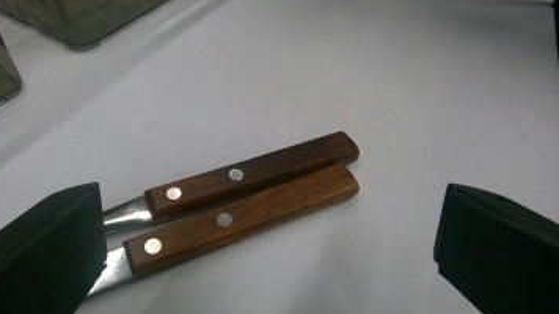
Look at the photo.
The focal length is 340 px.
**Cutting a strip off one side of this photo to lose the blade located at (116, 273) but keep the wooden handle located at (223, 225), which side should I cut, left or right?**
left

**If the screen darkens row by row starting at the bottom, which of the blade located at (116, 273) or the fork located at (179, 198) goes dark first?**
the blade

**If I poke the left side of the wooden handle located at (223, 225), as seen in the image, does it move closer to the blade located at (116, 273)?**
no

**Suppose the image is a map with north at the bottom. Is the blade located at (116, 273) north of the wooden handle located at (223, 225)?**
yes

